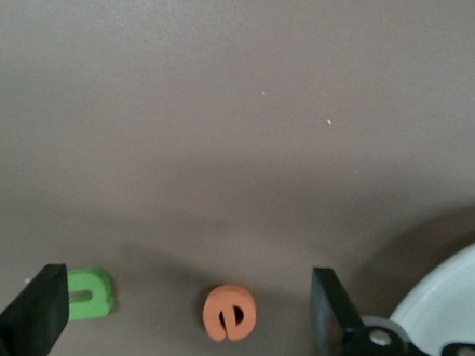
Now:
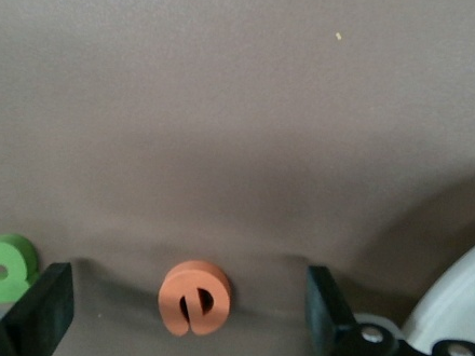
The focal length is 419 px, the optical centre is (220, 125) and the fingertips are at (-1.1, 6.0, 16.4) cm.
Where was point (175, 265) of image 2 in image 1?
[214, 287]
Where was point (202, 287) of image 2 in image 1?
[235, 304]
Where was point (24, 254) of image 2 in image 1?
[104, 281]
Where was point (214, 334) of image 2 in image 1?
[244, 340]
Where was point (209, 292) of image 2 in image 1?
[241, 308]
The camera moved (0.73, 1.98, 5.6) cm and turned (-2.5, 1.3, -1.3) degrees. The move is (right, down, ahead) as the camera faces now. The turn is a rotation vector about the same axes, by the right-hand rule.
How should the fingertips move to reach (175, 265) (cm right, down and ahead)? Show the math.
Same point in image 1: (214, 287)
Lens distortion: small
Corrected for the turn = (214, 287) rotated by (2.5, -1.3, 1.3) degrees = (201, 266)
Disparity in x = 201 - 175 = 26 px
Pixels from centre = 201 - 220 = -19 px
Depth = (focal length · move right - pixels from centre · move ahead) / disparity = (419 · 0.73 - (-19) · 5.6) / 26 = (305.87 - (-106.4)) / 26 = 412.27 / 26 = 15.9 cm
Right of the camera = (x - centre x) · depth / focal length = (175 - 220) · 15.9 / 419 = -1.7 cm
Down from the camera = (y - centre y) · depth / focal length = (265 - 125) · 15.9 / 419 = 5.3 cm
From the fingertips = (right, down, depth) - fingertips = (-1.7, 5.3, 15.9) - (-1.1, 6.0, 16.4) = (-0.6, -0.7, -0.5) cm
Between the fingers? yes
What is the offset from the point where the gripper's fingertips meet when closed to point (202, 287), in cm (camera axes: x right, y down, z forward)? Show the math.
Same point in image 1: (235, 304)
Lens distortion: small
Corrected for the turn = (235, 304) rotated by (2.5, -1.3, 1.3) degrees = (222, 283)
Disparity in x = 222 - 202 = 20 px
Pixels from centre = 222 - 220 = 2 px
Depth = (focal length · move right - pixels from centre · move ahead) / disparity = (419 · 0.73 - 2 · 5.6) / 20 = (305.87 - 11.2) / 20 = 294.67 / 20 = 14.7 cm
Right of the camera = (x - centre x) · depth / focal length = (202 - 220) · 14.7 / 419 = -0.6 cm
Down from the camera = (y - centre y) · depth / focal length = (287 - 125) · 14.7 / 419 = 5.7 cm
From the fingertips = (right, down, depth) - fingertips = (-0.6, 5.7, 14.7) - (-1.1, 6.0, 16.4) = (0.5, -0.3, -1.7) cm
Between the fingers? yes
